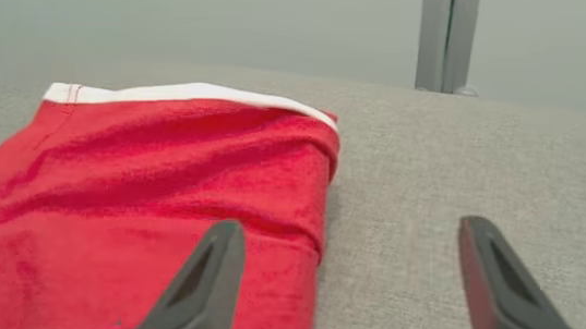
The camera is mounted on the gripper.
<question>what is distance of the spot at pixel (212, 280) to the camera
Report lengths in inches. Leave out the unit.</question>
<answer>3.5</answer>
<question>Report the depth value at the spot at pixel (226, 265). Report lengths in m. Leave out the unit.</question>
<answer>0.096</answer>
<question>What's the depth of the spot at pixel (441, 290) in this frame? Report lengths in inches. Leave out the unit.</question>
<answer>9.4</answer>
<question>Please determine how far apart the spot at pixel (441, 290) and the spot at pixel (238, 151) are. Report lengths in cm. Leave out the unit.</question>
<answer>11.2</answer>
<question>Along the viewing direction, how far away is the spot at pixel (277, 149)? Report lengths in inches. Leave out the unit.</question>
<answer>10.0</answer>
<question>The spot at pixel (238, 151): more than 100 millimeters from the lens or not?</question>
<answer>Yes</answer>
